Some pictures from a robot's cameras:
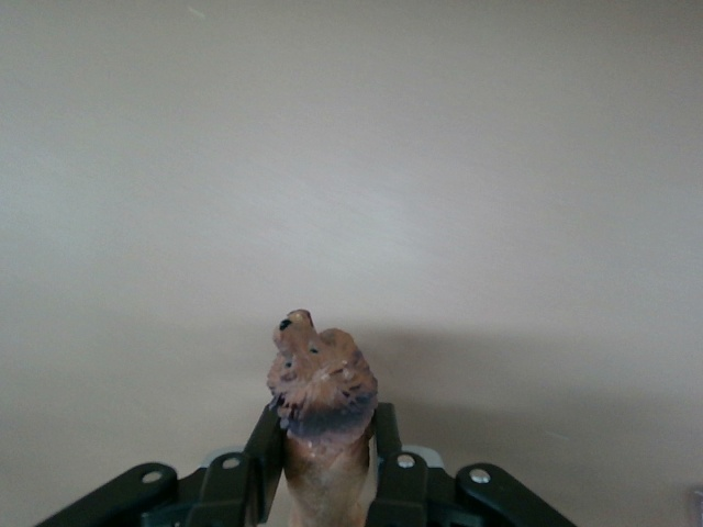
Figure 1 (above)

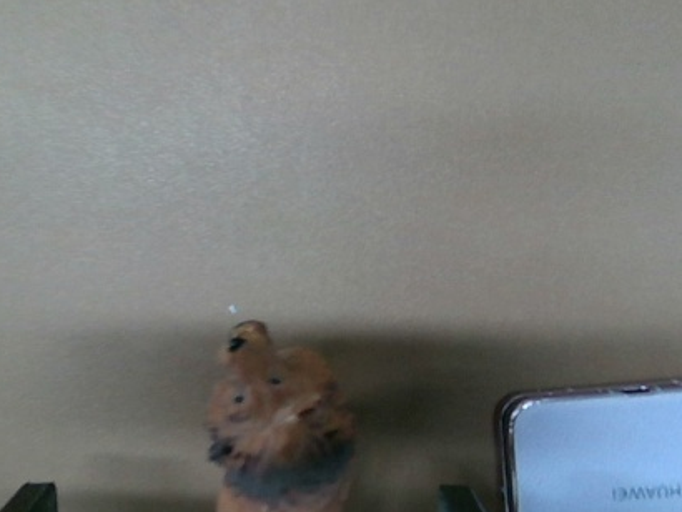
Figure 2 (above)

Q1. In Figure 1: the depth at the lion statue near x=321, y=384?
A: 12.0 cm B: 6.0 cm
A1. A

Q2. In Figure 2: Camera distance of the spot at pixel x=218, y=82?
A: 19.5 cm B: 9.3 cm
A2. A

